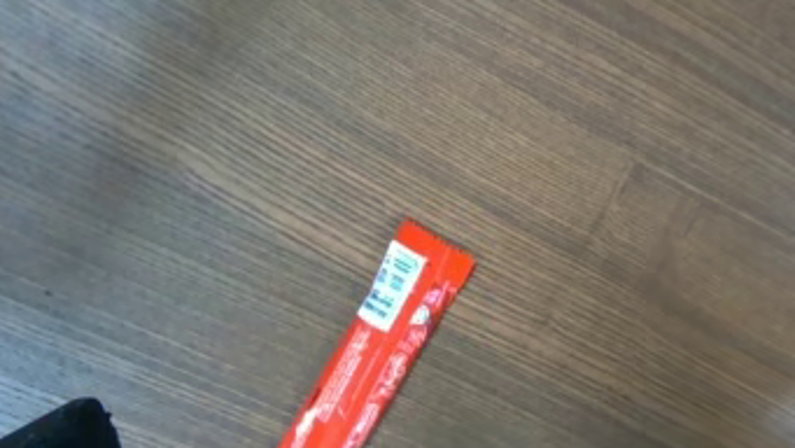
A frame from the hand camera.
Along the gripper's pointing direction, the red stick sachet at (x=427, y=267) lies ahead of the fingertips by 193 millimetres.
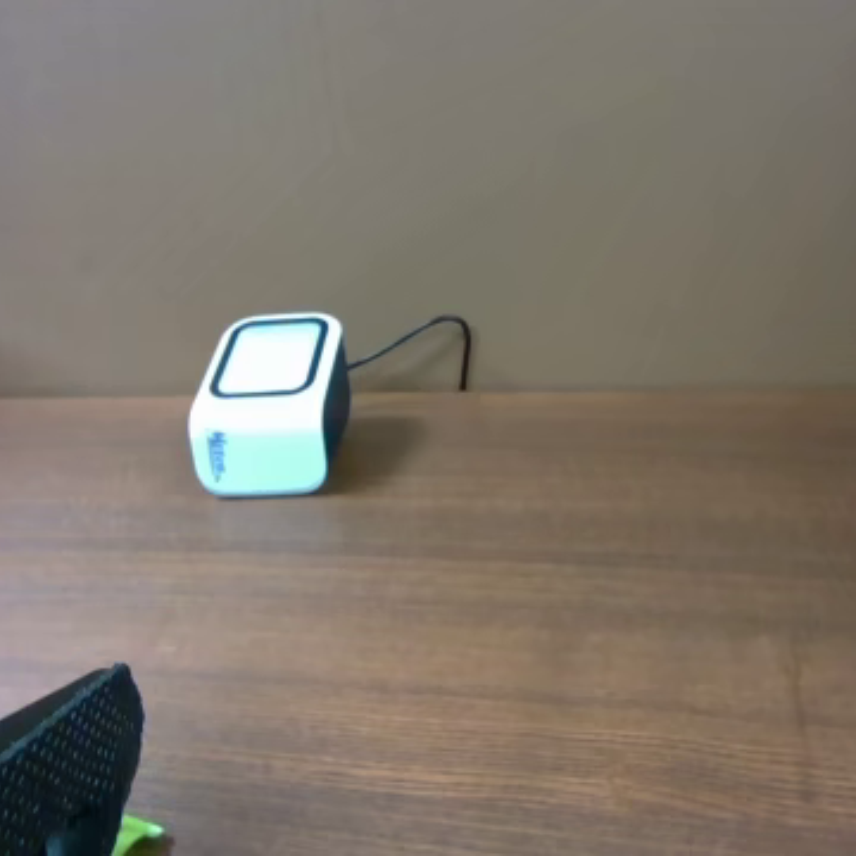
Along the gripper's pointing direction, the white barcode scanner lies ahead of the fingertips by 381 millimetres.
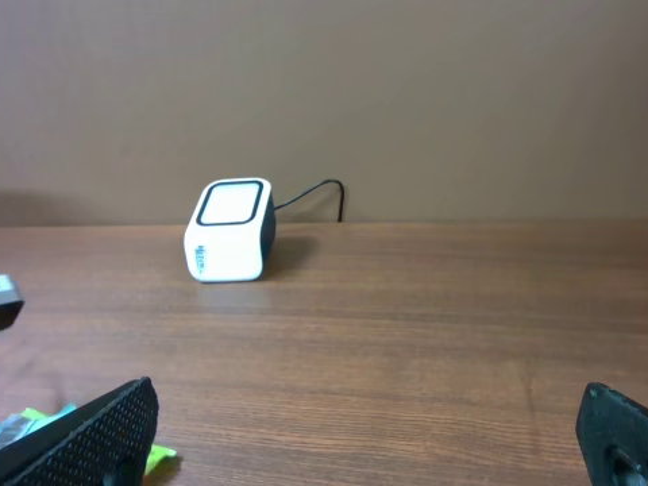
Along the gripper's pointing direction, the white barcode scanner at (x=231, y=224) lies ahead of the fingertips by 386 millimetres.
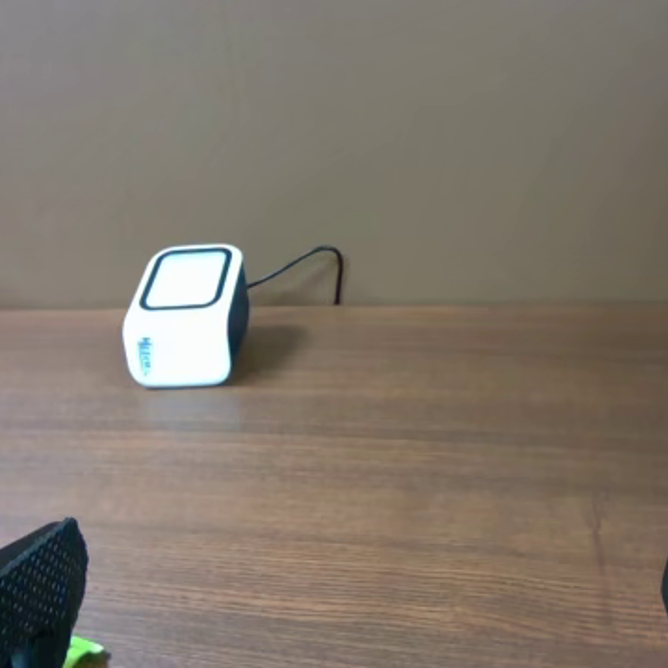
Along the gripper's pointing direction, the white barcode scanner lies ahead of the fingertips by 370 millimetres.
